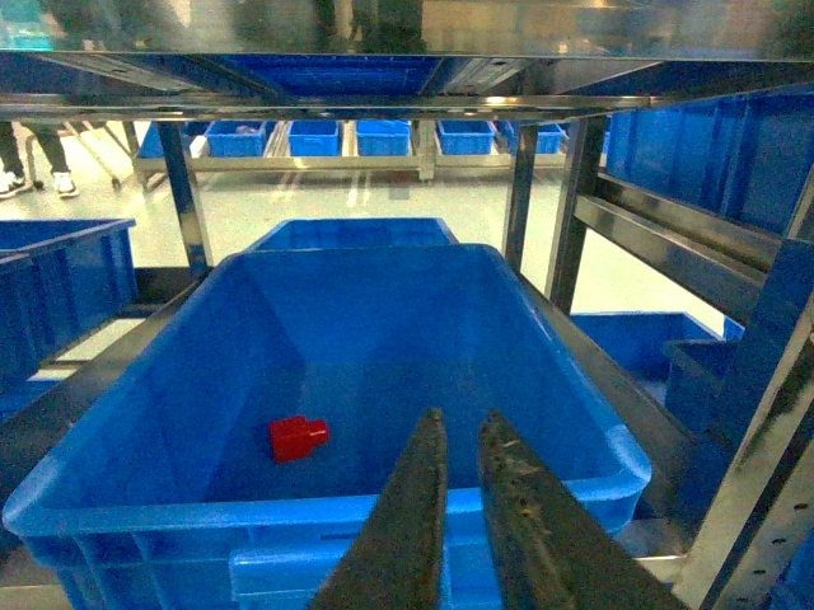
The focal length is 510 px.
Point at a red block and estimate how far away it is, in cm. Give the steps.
Pixel: (299, 439)
Edges: (271, 443), (328, 431)
Span in the image = √((328 − 271)² + (443 − 431)²) = 58 px
Actual span ≈ 5.9 cm
Depth = focal length × actual span / span in the image = 510 × 5.9 / 58 = 51.9 cm
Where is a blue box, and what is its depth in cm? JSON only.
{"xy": [141, 421], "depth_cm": 35.9}
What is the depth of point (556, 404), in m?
0.380
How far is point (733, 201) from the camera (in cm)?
63.0
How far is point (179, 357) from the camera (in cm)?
43.0
